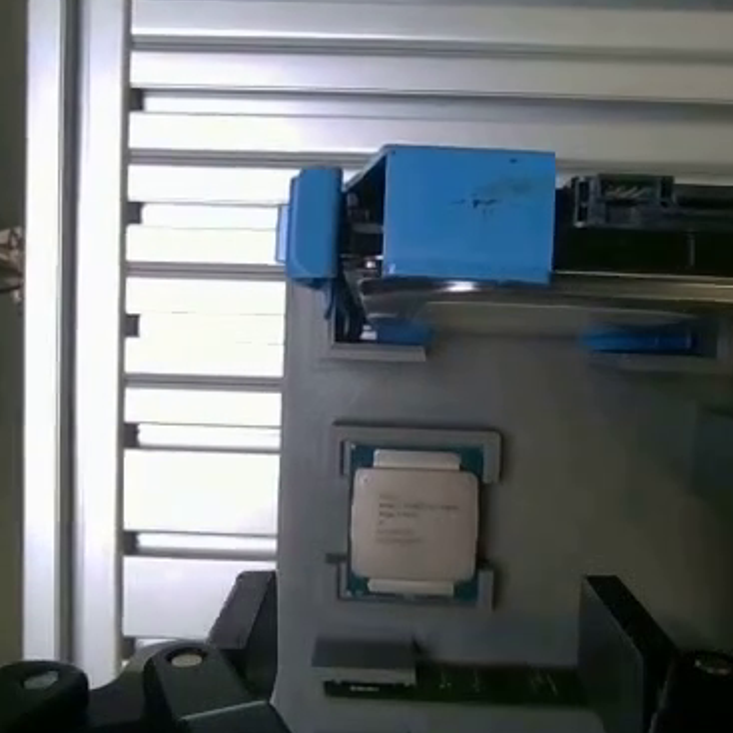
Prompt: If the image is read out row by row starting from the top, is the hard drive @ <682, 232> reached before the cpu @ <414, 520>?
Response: Yes.

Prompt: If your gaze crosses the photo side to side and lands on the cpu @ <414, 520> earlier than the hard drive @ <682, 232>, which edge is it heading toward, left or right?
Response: Right.

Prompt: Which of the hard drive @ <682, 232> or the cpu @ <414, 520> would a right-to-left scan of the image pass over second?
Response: The cpu.

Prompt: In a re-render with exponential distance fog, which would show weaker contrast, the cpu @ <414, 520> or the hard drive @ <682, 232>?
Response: The cpu.

